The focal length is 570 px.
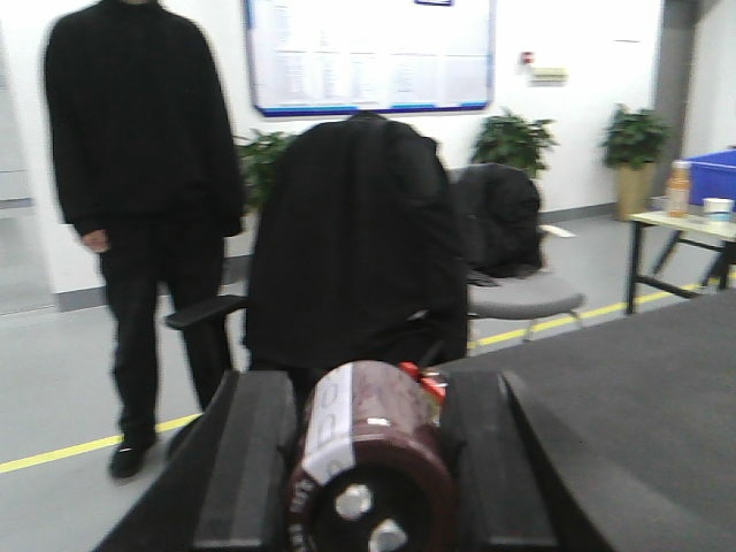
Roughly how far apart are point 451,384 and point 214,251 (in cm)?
152.1

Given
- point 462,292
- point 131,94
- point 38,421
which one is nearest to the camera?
point 462,292

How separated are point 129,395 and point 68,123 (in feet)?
2.526

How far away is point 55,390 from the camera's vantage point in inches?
80.24

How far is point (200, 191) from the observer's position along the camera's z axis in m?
1.422

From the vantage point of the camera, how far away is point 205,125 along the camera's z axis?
1361mm

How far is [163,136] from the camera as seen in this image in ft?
4.292

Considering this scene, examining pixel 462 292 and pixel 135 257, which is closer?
pixel 462 292

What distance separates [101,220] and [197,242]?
232 mm

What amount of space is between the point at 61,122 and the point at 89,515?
37.34 inches

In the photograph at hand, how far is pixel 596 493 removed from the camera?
0.231 ft

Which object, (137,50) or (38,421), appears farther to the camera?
(38,421)

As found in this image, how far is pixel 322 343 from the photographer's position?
3.600 feet

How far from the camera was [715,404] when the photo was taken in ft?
2.323

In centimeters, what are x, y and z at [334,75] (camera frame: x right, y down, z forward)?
(-19.4, -107.2, 335.3)

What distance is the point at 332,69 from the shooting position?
11.007ft

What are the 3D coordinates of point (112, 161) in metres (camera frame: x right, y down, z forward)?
(-0.580, -0.218, 1.303)

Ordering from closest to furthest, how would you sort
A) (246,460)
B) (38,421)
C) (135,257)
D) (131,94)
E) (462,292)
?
(246,460) < (462,292) < (131,94) < (135,257) < (38,421)

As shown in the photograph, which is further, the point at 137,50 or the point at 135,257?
the point at 135,257

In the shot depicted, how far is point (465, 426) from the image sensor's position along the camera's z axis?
0.299 feet

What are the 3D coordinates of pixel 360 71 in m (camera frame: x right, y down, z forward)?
(-0.038, -1.081, 3.319)

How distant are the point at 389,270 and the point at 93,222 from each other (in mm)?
770

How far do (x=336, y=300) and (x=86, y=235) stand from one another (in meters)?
0.726
